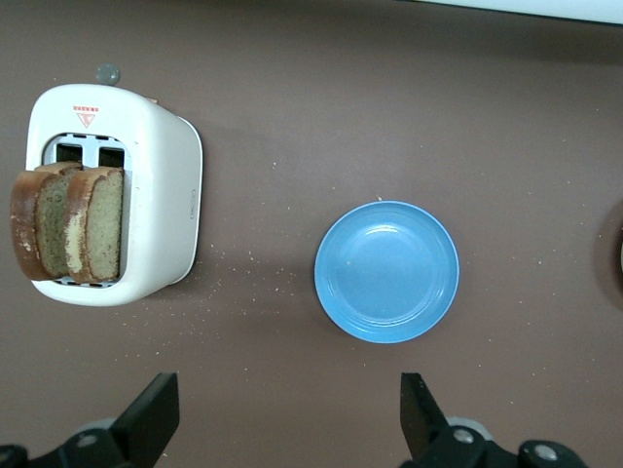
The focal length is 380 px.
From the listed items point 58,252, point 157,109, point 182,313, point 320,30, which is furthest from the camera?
point 182,313

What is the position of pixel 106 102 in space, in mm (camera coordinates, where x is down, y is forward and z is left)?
(-130, 361, 201)

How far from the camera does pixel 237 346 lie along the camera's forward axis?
55.1cm

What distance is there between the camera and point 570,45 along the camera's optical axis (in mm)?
516

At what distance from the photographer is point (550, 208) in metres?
0.537

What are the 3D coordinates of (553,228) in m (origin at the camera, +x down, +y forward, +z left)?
(-0.014, 0.540, -0.344)

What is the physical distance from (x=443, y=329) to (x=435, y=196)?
194 mm

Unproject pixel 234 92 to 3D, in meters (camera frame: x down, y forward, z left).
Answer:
(-0.201, 0.517, 0.111)

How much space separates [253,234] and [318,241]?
3.66 inches

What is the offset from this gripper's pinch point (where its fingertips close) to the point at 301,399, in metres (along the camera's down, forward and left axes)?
(0.177, 0.396, 0.010)

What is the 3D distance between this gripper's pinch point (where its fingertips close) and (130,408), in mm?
66

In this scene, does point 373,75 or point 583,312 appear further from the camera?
point 583,312

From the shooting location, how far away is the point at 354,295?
538 millimetres

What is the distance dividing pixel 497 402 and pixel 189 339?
1.542 feet

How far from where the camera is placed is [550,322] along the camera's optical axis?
1.815 ft

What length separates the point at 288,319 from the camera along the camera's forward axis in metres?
0.548

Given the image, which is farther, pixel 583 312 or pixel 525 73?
pixel 583 312

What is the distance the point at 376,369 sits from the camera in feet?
1.827

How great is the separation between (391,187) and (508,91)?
0.688ft

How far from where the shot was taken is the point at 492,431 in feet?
1.866

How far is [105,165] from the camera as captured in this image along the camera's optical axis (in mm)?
382

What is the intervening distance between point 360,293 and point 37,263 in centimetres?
37.7

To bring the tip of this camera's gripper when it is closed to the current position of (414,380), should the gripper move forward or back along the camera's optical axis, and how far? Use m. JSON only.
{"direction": "back", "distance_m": 0.025}

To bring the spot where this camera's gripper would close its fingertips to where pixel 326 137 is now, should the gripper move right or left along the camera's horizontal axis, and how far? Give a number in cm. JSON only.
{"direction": "right", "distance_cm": 2.7}

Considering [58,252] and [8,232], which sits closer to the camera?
[58,252]

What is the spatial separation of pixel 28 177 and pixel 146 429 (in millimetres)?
290

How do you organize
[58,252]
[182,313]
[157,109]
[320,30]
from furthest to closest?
[182,313] → [320,30] → [157,109] → [58,252]
